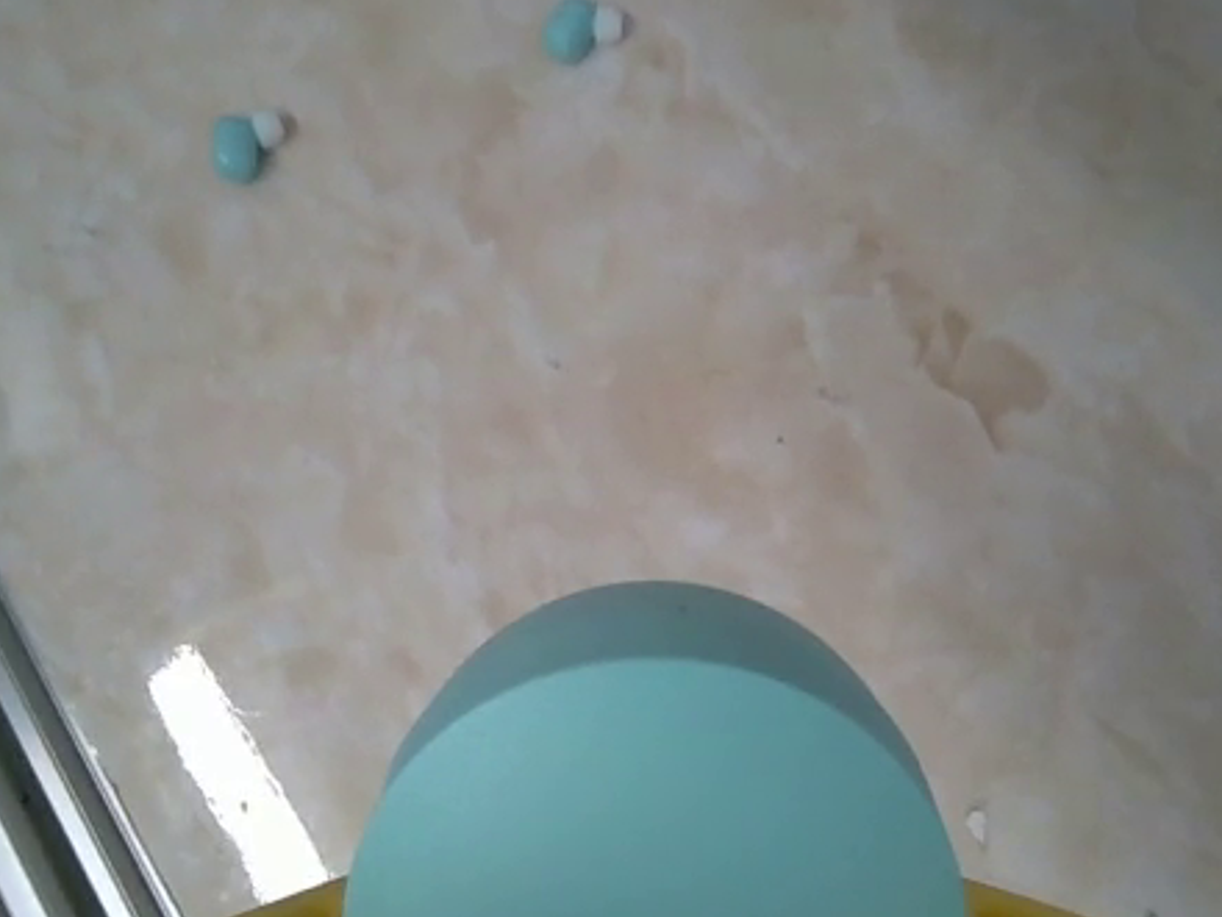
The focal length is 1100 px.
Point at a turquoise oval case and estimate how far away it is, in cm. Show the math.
Pixel: (656, 915)
Opposite edges: (351, 880), (959, 880)
Span in the image = 959 - 351 = 608 px
Real span ~ 3.7 cm
Distance = focal length * real span / span in the image = 1100 * 3.7 / 608 = 6.7 cm
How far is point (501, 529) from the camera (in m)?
0.32
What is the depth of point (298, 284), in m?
0.35
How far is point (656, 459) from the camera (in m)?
0.32
